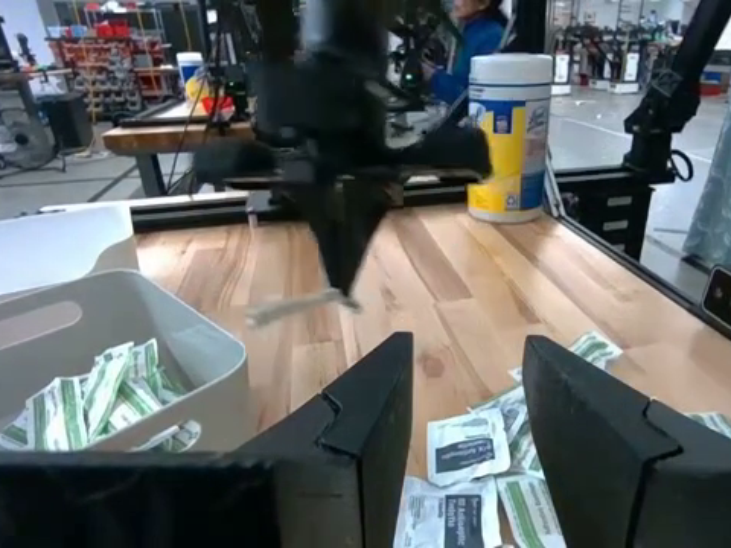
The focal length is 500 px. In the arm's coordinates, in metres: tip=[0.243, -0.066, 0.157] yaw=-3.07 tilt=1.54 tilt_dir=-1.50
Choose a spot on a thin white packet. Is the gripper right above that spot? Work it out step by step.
Thin white packet: at (466, 436)
Where the gripper would land: below the picture
Gap right in the picture ≈ 0.007 m
Gap up in the picture ≈ 0.160 m
Picture right, in the arm's axes = (cos(yaw), sin(yaw)) = (cos(-3.07), sin(-3.07)) = (-0.997, -0.072)
Picture up, in the arm's axes = (-sin(yaw), cos(yaw)) = (0.072, -0.997)
Move = gap right × picture right + gap up × picture up = 0.007 × (-0.997, -0.072) + 0.160 × (0.072, -0.997) = (0.005, -0.160) m
Target = tip + move = (0.243, -0.066) + (0.005, -0.160) = (0.248, -0.226) m
Distance to move = √(0.005² + (-0.160)²) = 0.160 m
Lined up (within 0.02 m)? 0.160 ≥ 0.02, so no
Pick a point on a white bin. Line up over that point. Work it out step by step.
White bin: at (26, 341)
Where the gripper would land: below the picture
Gap right in the picture ≈ -0.295 m
Gap up in the picture ≈ 0.205 m
Picture right, in the arm's axes = (cos(yaw), sin(yaw)) = (cos(-3.07), sin(-3.07)) = (-0.997, -0.072)
Picture up, in the arm's axes = (-sin(yaw), cos(yaw)) = (0.072, -0.997)
Move = gap right × picture right + gap up × picture up = -0.295 × (-0.997, -0.072) + 0.205 × (0.072, -0.997) = (0.309, -0.183) m
Target = tip + move = (0.243, -0.066) + (0.309, -0.183) = (0.552, -0.249) m
Distance to move = √(0.309² + (-0.183)²) = 0.359 m
Lined up before the move (within 0.02 m)? 0.359 ≥ 0.02, so no
